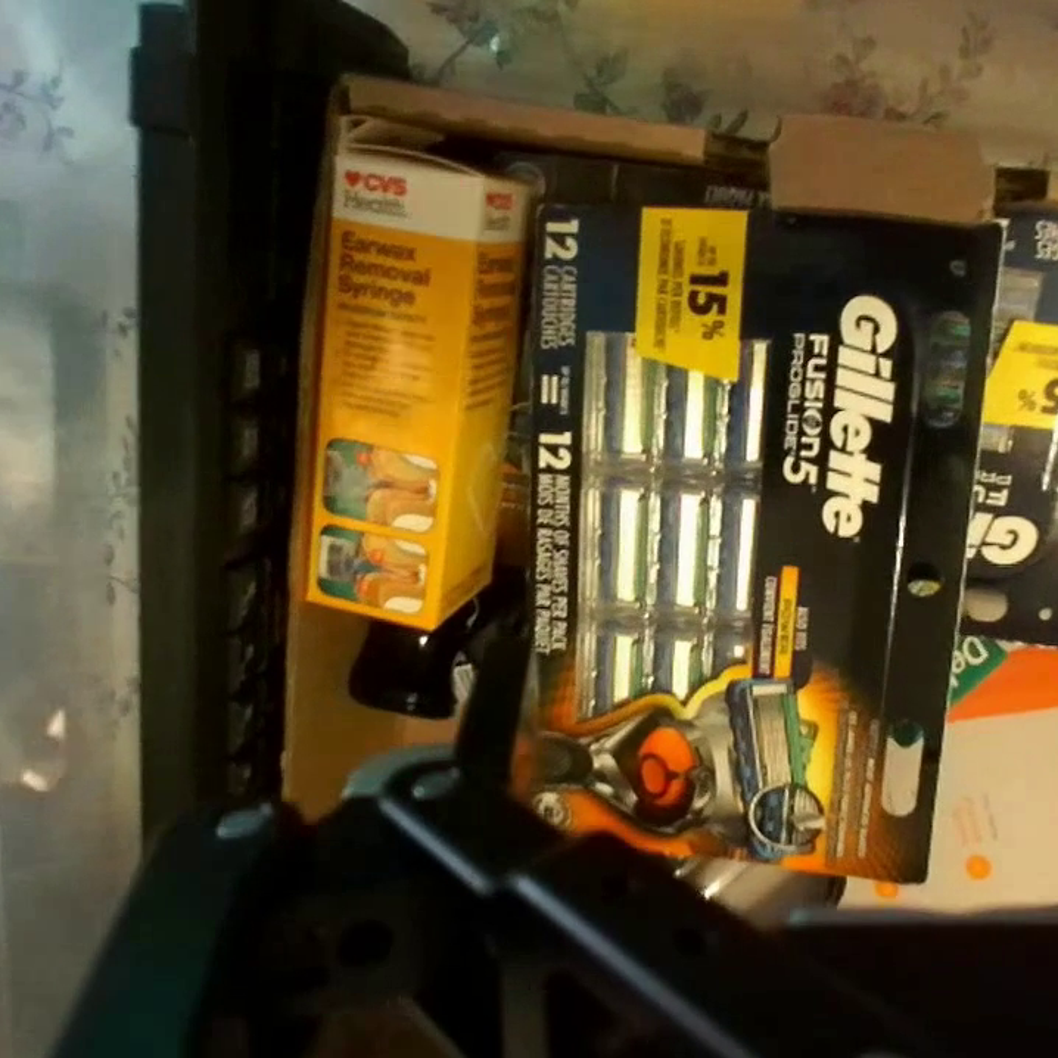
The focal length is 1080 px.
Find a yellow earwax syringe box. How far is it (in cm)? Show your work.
Location: (404, 385)
Opposite edges: (385, 622), (432, 158)
Span in pixels = √((432 − 385)² + (622 − 158)²) = 466 px
Actual span ≈ 13.2 cm
Distance = focal length × actual span ÷ span in pixels = 1080 × 13.2 ÷ 466 = 30.6 cm
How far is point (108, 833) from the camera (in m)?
0.409
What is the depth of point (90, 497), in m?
0.393
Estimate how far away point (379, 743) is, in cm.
40.7
